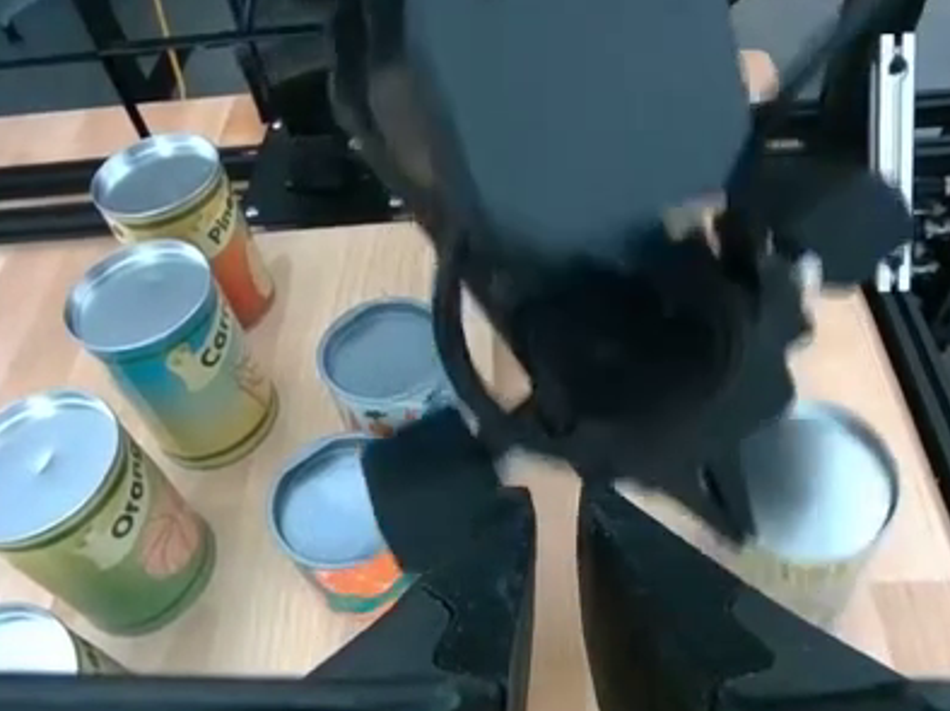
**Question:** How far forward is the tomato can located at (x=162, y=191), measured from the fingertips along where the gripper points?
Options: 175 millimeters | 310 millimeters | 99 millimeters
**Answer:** 310 millimeters

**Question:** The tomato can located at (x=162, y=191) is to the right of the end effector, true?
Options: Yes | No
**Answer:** No

